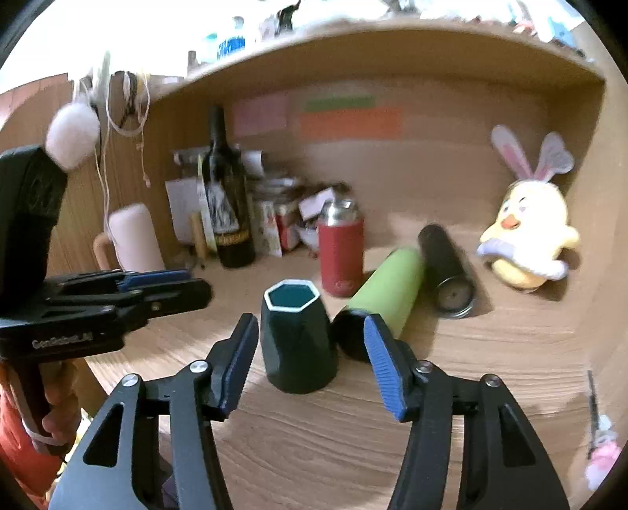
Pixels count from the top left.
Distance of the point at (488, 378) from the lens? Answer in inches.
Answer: approx. 2.4 inches
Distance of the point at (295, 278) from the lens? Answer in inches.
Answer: approx. 15.8 inches
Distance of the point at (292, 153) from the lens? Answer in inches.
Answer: approx. 19.9 inches
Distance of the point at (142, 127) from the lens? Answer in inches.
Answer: approx. 14.1 inches
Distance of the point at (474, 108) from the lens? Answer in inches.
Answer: approx. 12.4 inches
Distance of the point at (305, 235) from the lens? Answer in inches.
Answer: approx. 18.1 inches
